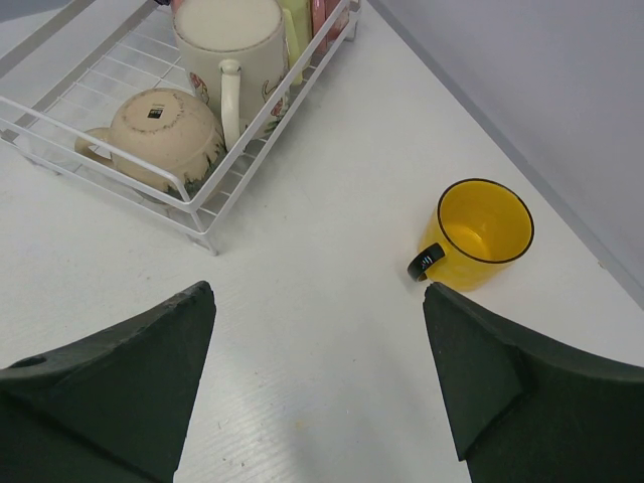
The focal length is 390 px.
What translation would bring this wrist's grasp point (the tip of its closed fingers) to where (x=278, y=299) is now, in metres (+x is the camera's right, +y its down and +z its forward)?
(-0.045, 0.038, 0.250)

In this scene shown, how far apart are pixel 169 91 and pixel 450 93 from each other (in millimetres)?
387

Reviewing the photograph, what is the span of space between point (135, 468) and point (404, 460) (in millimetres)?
308

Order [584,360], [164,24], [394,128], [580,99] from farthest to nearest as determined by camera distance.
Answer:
[164,24]
[394,128]
[580,99]
[584,360]

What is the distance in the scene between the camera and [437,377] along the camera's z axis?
371 mm

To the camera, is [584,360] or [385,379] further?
[385,379]

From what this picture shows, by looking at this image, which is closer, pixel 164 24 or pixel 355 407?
pixel 355 407

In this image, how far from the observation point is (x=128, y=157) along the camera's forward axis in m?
0.31

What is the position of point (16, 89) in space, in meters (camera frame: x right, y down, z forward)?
(-0.404, -0.204, 0.511)

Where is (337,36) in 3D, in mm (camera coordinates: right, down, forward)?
(18, -272, 510)

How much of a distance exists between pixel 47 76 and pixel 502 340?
0.65m

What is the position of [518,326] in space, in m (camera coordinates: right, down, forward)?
(0.050, 0.021, 0.100)

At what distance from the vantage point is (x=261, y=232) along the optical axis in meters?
0.43

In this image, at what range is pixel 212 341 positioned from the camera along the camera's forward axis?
377 mm

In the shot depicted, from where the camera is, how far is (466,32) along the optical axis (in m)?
0.52

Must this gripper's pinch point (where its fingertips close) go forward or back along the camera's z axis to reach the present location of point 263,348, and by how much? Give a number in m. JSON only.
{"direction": "forward", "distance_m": 0.227}

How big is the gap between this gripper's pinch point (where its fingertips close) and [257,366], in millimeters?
247

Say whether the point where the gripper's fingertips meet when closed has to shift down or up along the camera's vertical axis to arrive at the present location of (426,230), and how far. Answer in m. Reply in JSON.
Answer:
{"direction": "up", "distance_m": 0.031}

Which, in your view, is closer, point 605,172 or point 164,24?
point 605,172

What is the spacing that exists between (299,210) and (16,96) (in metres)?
0.41

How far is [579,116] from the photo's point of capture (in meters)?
0.42

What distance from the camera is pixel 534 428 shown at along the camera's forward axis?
0.240 ft

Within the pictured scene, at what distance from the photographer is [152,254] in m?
0.42

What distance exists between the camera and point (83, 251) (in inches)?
16.29

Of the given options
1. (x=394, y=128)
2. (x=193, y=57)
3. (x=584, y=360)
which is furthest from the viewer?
(x=394, y=128)

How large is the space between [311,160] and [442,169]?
0.532 ft

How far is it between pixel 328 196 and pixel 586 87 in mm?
294
